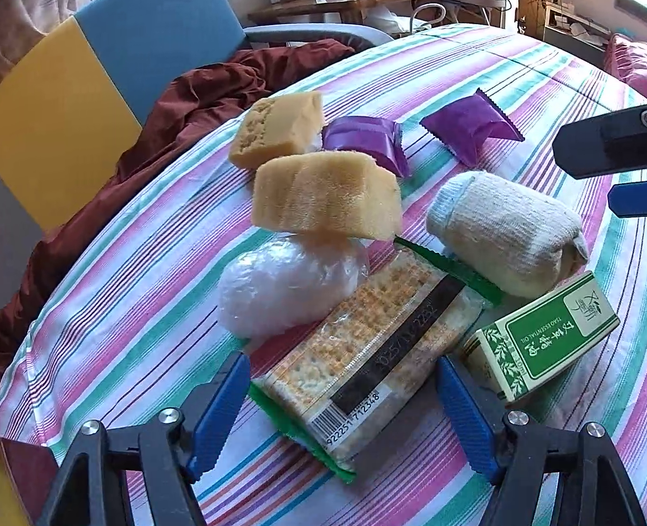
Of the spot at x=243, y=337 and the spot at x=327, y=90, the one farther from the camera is the spot at x=327, y=90.
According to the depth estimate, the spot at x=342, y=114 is 245 millimeters from the camera.
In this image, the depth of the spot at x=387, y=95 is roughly 252 millimeters.
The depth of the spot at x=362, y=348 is 116 millimeters.
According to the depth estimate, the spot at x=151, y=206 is 236 millimeters from the camera.
